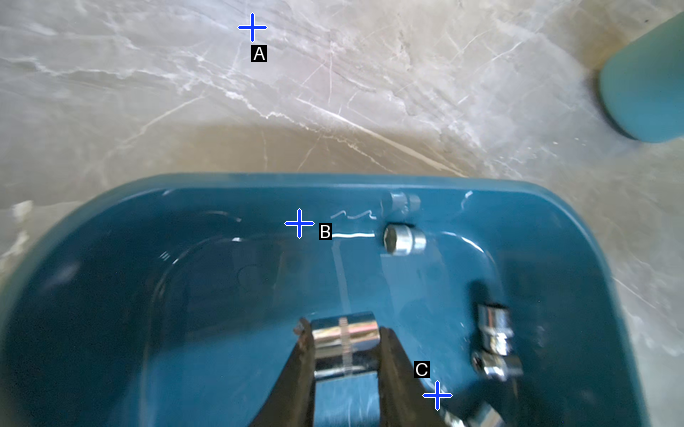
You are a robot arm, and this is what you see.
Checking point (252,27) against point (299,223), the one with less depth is point (299,223).
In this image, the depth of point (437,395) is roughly 151 millimeters.
